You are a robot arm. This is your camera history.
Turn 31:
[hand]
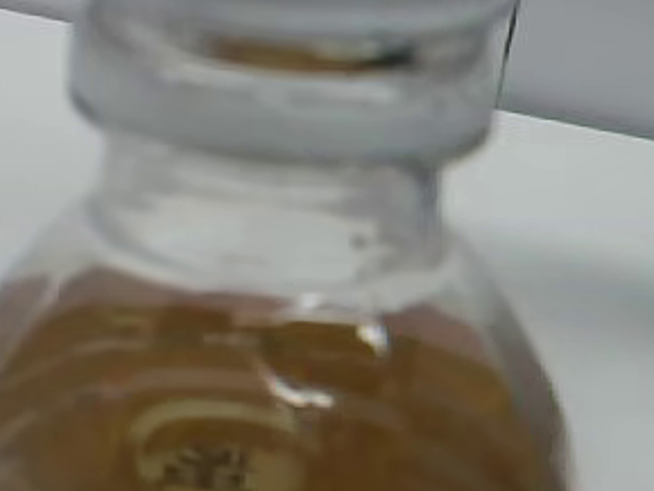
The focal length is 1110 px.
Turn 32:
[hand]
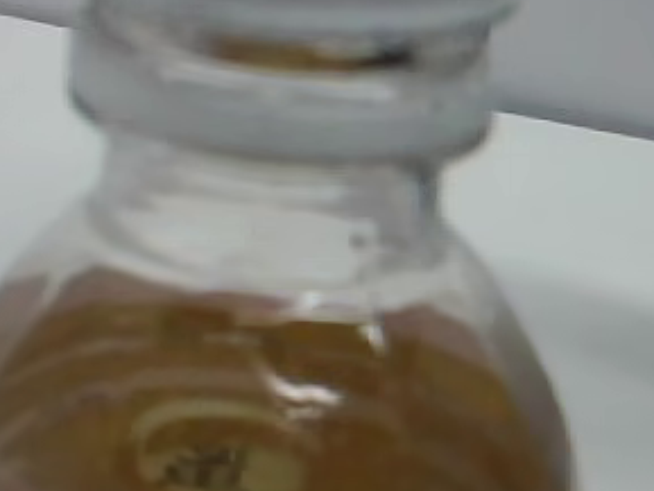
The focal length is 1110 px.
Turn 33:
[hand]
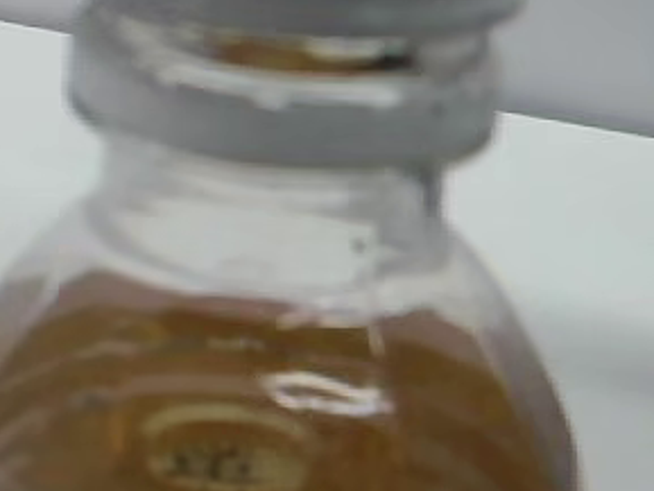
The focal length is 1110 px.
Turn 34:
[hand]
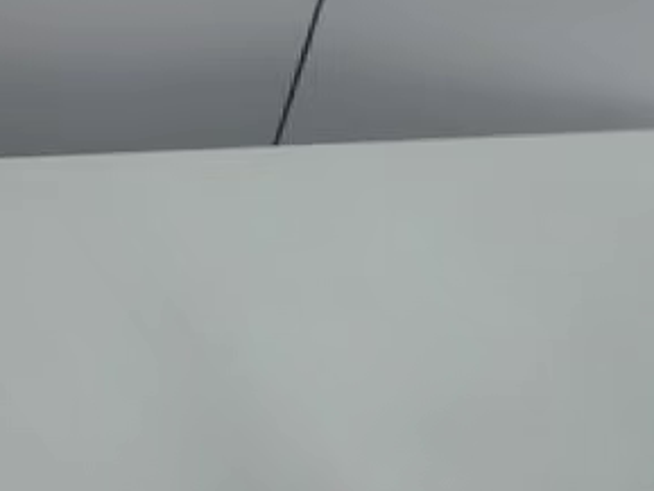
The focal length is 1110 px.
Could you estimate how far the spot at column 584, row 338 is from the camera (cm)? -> 68.3
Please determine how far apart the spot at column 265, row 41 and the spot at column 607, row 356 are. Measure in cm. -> 29.1
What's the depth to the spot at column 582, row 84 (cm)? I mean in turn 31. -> 63.5
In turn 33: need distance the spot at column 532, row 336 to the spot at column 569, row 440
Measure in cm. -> 6.5
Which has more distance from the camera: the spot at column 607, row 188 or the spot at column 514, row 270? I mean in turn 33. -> spot at column 607, row 188
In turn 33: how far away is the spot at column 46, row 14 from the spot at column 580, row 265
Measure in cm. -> 37.7
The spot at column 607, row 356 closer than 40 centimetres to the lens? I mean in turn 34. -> no
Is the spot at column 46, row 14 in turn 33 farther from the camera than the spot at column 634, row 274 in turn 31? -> yes
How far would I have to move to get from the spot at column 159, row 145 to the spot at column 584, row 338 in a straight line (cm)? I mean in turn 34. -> 30.2
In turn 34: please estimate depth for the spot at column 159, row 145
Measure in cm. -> 75.4
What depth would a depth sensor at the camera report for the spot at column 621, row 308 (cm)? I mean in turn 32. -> 45.1
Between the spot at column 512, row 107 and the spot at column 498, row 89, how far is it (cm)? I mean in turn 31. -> 1.3
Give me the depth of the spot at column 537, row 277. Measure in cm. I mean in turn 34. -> 72.5
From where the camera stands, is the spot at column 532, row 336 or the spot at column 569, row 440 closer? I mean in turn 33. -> spot at column 569, row 440
